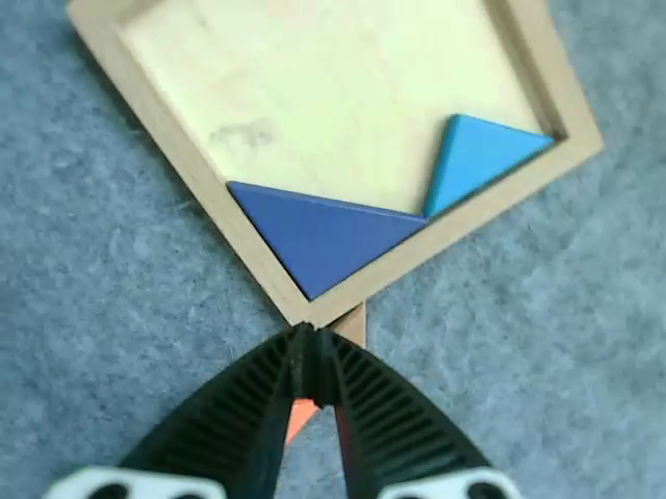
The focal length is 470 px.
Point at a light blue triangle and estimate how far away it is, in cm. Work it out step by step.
Position in the image: (474, 156)
Edge pixels: (451, 115), (491, 182)
Span in pixels = √((491 - 451)² + (182 - 115)²) = 78 px
Physical span ≈ 2.7 cm
Depth = focal length × physical span / span in pixels = 470 × 2.7 / 78 = 16.3 cm
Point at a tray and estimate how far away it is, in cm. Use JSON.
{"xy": [157, 115], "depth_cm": 14.2}
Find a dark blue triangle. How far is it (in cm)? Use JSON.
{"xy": [324, 237], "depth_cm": 15.8}
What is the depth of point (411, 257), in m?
0.163
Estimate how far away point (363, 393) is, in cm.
10.0
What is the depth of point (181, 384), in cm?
17.0
